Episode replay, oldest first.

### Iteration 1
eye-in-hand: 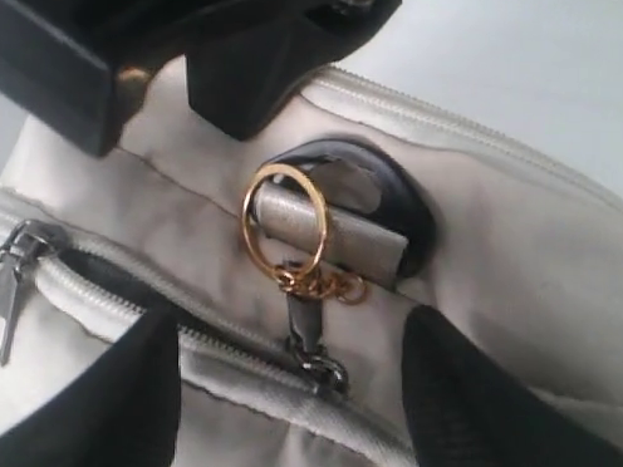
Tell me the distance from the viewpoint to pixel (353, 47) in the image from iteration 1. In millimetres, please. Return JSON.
{"value_mm": 124}

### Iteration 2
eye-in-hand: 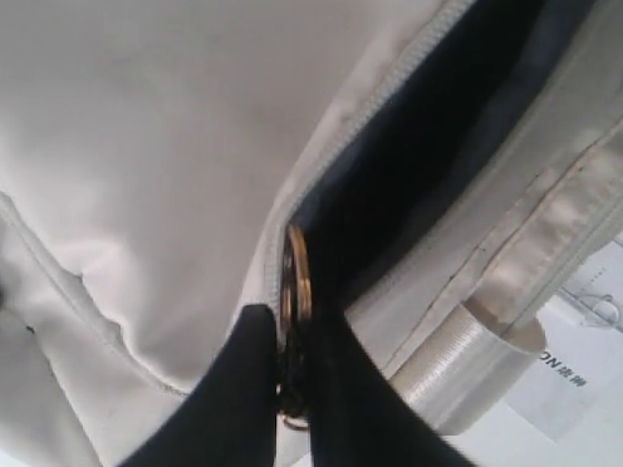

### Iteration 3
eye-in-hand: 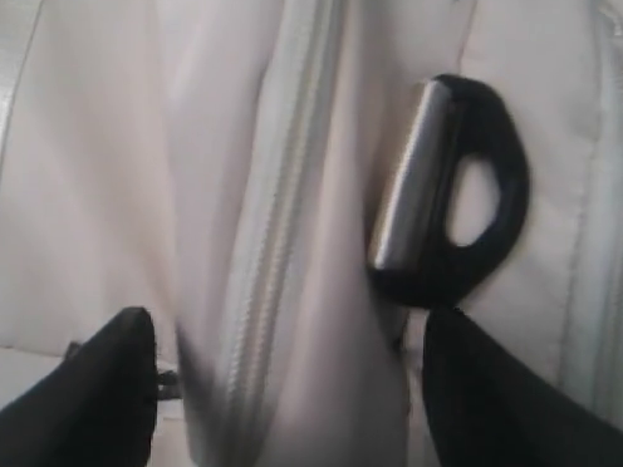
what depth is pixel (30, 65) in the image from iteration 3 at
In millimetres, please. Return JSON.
{"value_mm": 213}
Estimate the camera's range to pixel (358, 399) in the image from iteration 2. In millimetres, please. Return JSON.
{"value_mm": 84}
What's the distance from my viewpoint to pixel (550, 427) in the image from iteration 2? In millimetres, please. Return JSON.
{"value_mm": 358}
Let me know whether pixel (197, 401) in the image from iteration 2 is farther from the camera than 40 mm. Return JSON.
{"value": true}
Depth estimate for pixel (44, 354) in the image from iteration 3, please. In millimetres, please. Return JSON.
{"value_mm": 201}
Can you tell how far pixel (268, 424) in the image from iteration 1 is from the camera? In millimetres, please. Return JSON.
{"value_mm": 130}
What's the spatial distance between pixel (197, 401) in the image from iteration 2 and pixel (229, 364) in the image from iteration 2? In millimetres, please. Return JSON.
{"value_mm": 10}
